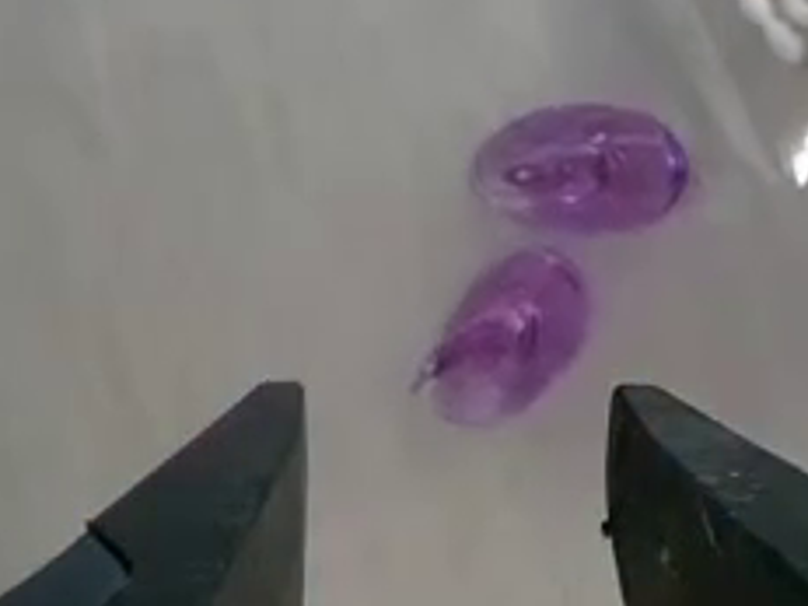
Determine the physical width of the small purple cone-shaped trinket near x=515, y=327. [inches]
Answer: 0.5 in.
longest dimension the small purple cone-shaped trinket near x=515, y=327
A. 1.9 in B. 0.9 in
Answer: B.
